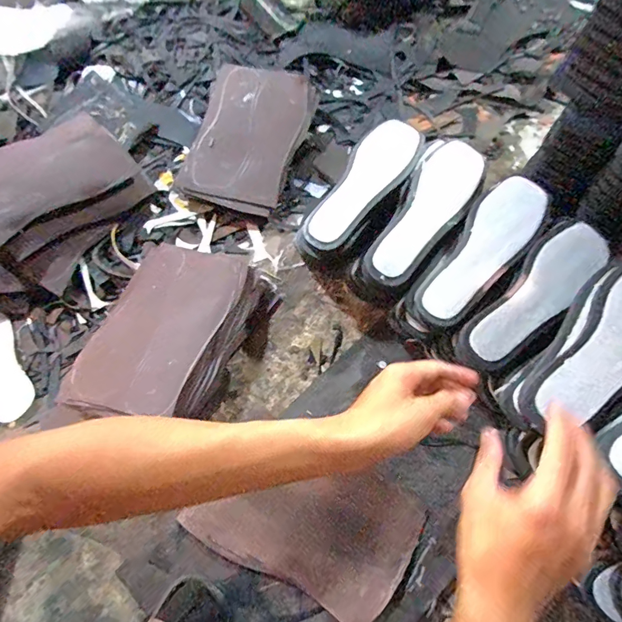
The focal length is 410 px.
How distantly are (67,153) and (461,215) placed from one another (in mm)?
671

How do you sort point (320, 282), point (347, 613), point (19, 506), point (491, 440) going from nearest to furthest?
1. point (19, 506)
2. point (491, 440)
3. point (347, 613)
4. point (320, 282)

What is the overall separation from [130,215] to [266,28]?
486mm

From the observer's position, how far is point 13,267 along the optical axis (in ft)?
2.250

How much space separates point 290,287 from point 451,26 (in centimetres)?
64.8

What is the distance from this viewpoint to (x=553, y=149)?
617mm

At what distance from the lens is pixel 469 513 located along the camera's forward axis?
1.034 ft

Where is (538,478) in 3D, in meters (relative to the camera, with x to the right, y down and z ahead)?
(0.163, 0.120, 0.293)

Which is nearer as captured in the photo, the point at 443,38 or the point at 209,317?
the point at 209,317

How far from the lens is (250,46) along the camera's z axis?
84.1 centimetres

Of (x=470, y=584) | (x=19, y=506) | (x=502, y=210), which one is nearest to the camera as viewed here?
(x=19, y=506)

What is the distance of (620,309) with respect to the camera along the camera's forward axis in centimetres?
42.4

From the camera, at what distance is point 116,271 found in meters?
0.724

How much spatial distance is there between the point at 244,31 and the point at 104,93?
1.021 feet

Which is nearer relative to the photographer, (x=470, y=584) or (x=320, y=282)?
(x=470, y=584)

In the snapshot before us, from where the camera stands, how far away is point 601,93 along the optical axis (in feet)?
1.832

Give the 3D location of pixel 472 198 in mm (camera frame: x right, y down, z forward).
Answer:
(219, -153, 559)

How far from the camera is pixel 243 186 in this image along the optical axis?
2.419 feet

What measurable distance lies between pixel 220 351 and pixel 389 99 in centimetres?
61.2

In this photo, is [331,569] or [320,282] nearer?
[331,569]

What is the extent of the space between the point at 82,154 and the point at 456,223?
65.1 centimetres

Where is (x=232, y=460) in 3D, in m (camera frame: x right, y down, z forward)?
(-0.058, 0.111, 0.305)

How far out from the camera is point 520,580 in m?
0.278
